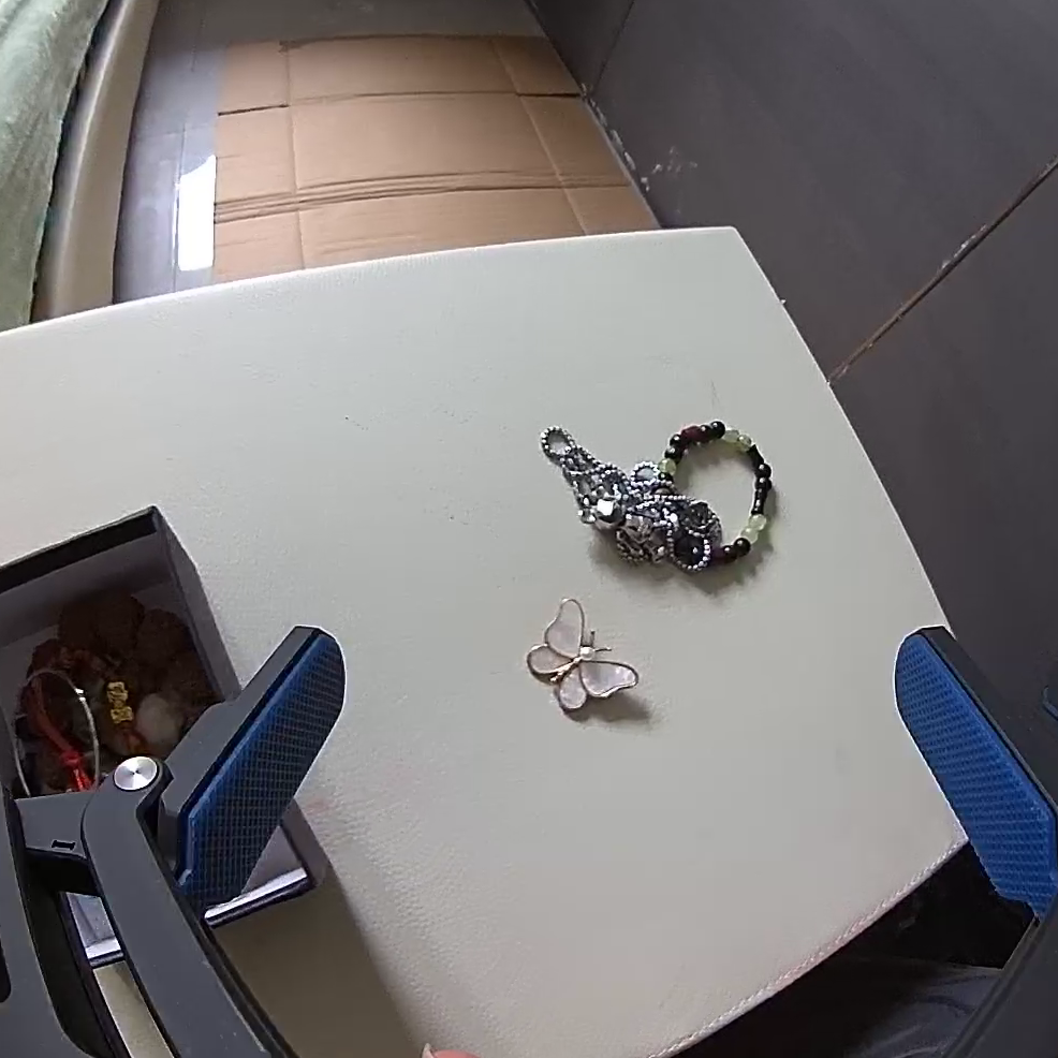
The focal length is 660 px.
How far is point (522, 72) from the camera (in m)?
1.126
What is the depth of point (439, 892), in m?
0.176
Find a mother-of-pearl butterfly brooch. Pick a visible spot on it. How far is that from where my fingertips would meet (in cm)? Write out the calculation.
Where the fingertips would meet: pixel (614, 611), depth ≈ 13.1 cm
Mother-of-pearl butterfly brooch: pixel (577, 669), depth ≈ 23.1 cm
Forward = object depth - fingertip depth = 23.1 - 13.1 = 10.0 cm
Right of the fingertips ≈ -1.4 cm
Down from the fingertips ≈ 4.9 cm
Straight-line distance = sqrt(forward^2 + right^2 + down^2) = sqrt(10.0^2 + (-1.4)^2 + 4.9^2) = 11.2 cm
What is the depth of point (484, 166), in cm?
96.3
